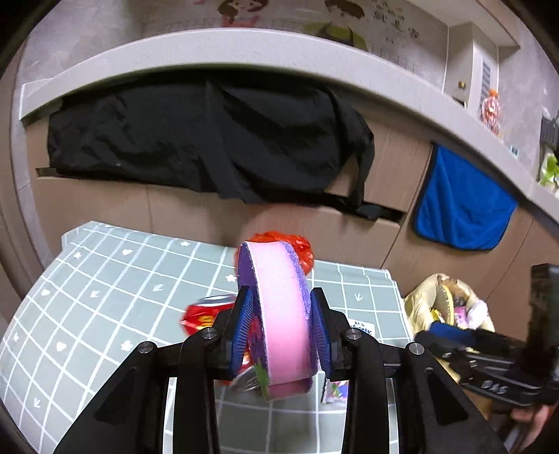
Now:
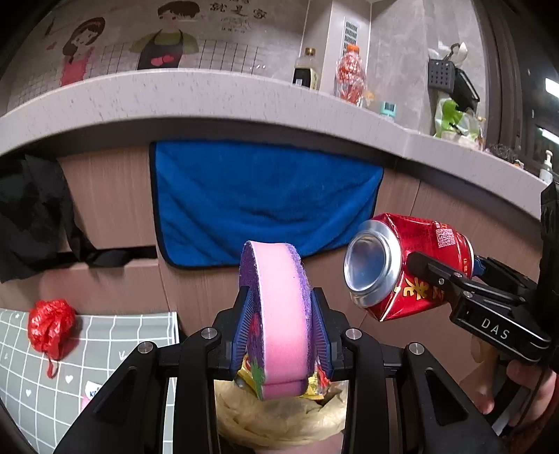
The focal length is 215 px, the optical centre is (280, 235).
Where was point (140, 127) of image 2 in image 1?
[431, 129]
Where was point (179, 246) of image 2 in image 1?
[425, 218]
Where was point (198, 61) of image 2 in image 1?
hidden
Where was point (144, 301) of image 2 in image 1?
[370, 255]
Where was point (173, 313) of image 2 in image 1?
[386, 270]
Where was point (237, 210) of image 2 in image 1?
[459, 206]
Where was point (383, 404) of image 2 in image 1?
on the gripper
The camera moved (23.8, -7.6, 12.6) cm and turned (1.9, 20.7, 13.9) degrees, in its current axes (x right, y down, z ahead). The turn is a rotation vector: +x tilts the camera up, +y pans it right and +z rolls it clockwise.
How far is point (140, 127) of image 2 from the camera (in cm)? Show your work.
Match in image 1: (431, 129)
Lens distortion: too large to triangulate
Depth ≈ 17.4 cm
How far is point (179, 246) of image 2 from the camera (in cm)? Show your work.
Match in image 1: (425, 218)
Lens distortion: too large to triangulate
Depth ≈ 24.9 cm
